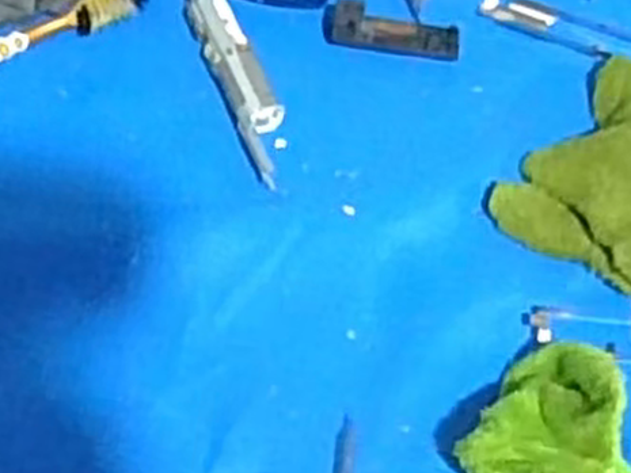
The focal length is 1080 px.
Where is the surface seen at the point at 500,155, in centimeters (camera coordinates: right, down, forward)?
(7.8, -3.5, 45.7)

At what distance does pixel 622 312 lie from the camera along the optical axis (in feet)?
1.40

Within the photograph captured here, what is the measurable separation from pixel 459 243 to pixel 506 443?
91 mm

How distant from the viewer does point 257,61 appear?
0.46 m

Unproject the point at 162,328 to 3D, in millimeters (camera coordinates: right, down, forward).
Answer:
(-57, 34, 407)

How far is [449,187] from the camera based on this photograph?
1.468 feet

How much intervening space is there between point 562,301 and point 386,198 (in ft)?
0.26

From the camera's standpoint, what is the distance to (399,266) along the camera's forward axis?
0.43 m

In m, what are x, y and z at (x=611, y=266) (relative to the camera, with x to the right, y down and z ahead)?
(0.113, 0.011, 0.419)

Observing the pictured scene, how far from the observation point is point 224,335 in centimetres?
40.8

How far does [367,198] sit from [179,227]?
77 mm

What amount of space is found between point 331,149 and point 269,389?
0.11 m

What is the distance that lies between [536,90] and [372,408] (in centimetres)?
16.9

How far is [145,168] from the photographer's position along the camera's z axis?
443mm

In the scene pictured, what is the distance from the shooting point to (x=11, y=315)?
1.325ft

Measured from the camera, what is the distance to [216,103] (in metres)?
0.46

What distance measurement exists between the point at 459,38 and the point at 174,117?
13.5 cm

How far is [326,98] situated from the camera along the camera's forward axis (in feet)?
1.54
